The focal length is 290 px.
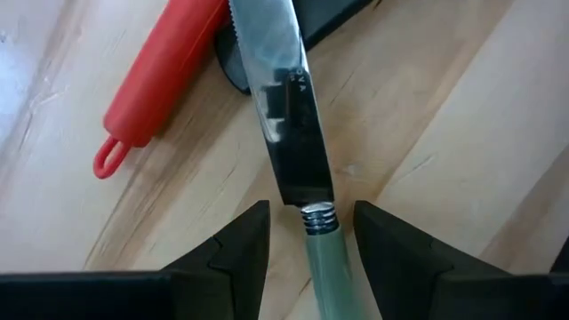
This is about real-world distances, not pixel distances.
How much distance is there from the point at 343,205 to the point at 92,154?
10.4cm

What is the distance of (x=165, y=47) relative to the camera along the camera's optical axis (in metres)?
0.096

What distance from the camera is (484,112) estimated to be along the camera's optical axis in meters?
0.100

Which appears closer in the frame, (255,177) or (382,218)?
(382,218)

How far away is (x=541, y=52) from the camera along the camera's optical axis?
0.096 m

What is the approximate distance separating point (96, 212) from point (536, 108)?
17.2 centimetres

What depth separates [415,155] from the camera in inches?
4.10

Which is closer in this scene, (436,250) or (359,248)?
(436,250)

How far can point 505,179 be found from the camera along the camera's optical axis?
102 millimetres

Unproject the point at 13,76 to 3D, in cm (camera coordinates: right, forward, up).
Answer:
(-11.2, 11.7, 3.6)

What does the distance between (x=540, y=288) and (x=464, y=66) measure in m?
0.085

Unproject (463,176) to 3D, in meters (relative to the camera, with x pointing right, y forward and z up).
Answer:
(0.064, 0.103, -0.005)

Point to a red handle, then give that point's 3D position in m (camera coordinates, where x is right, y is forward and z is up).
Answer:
(164, 76), at (-0.041, 0.097, 0.029)

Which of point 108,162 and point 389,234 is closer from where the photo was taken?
point 389,234

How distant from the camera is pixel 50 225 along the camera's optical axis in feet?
0.406

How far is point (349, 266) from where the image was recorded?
0.340 feet

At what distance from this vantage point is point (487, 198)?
4.06 inches

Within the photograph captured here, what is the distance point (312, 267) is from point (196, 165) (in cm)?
5.8

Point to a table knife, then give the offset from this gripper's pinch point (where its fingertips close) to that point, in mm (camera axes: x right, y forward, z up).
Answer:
(293, 133), offset (-8, -20, 28)
